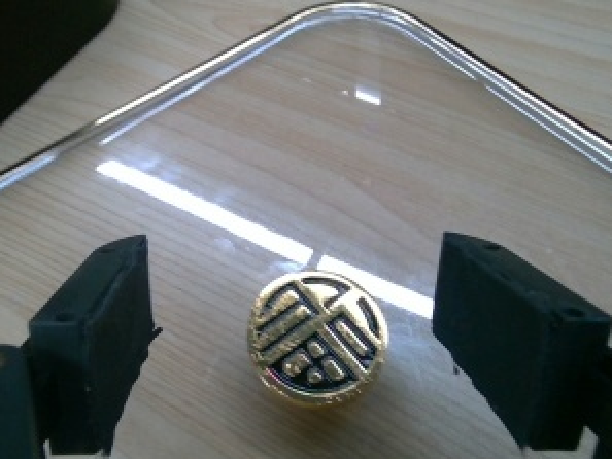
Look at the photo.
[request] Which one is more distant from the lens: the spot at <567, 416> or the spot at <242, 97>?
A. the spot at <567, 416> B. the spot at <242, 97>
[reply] B.
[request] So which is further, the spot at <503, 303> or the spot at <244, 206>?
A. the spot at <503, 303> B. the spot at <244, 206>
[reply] B.
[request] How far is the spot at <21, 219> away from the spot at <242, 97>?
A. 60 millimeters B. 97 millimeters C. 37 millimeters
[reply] B.
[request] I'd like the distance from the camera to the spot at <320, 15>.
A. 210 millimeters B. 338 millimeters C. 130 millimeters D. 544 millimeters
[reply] A.
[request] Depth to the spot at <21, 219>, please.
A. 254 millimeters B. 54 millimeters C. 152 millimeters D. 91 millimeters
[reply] C.
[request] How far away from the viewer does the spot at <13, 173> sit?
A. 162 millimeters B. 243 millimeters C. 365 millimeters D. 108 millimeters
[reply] A.
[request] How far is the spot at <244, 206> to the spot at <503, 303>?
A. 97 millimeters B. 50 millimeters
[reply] A.
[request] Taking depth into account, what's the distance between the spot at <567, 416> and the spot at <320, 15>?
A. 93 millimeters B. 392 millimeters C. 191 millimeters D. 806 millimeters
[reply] C.
